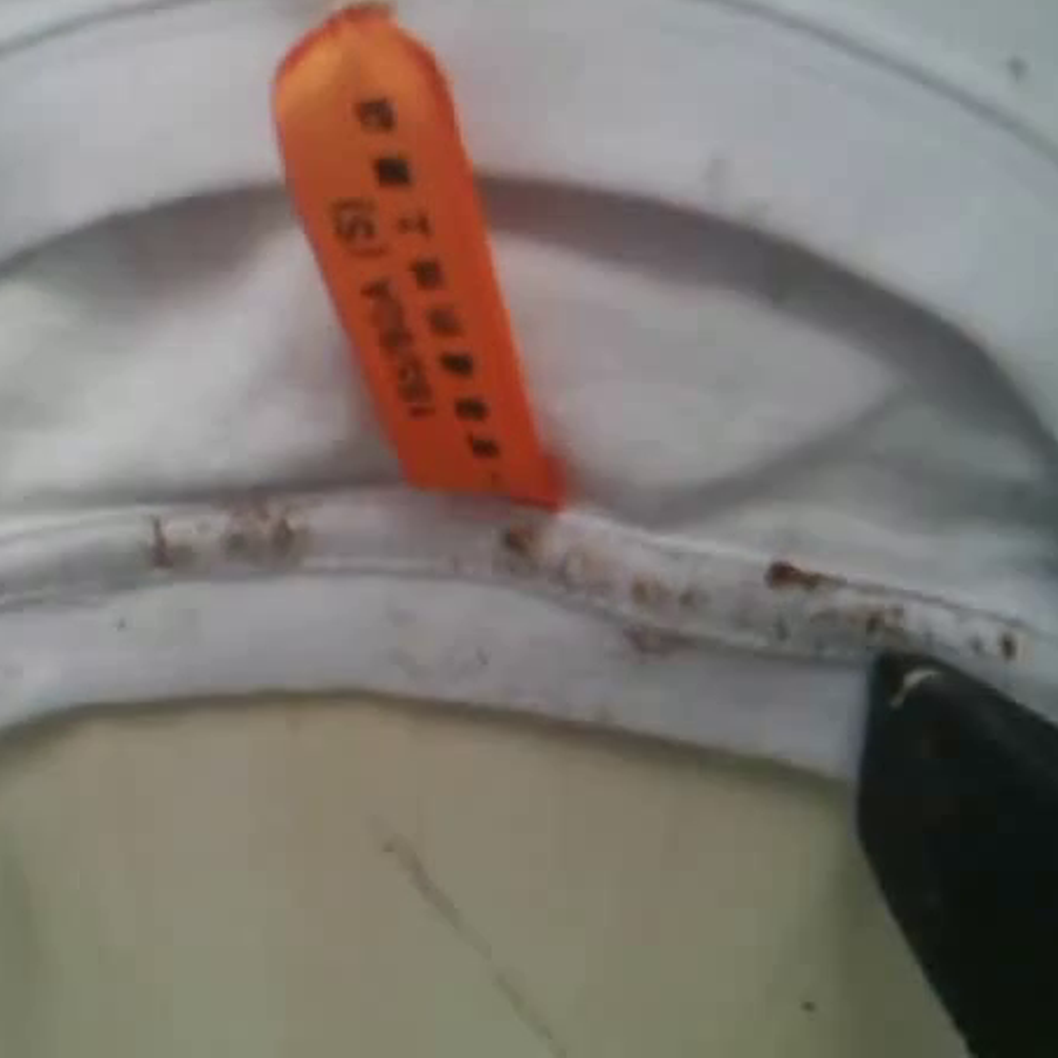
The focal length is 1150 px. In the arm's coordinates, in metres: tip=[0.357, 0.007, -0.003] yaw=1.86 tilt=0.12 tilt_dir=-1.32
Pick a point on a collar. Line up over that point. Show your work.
Collar: at (352, 612)
Going straight down, the gripper lands at: (421, 682)
Offset right in the image ≈ -0.009 m
Offset up in the image ≈ 0.009 m
Image right, in the arm's axes = (cos(yaw), sin(yaw)) = (cos(1.86), sin(1.86)) = (-0.285, 0.958)
Image up, in the arm's axes = (-sin(yaw), cos(yaw)) = (-0.958, -0.285)
Move = offset right × image right + offset up × image up = -0.009 × (-0.285, 0.958) + 0.009 × (-0.958, -0.285) = (-0.006, -0.011) m
New position = tip + move = (0.357, 0.007) + (-0.006, -0.011) = (0.351, -0.004) m
Distance to move = √((-0.006)² + (-0.011)²) = 0.013 m
Lined up before moving (within 0.02 m)? 0.013 < 0.02, so yes
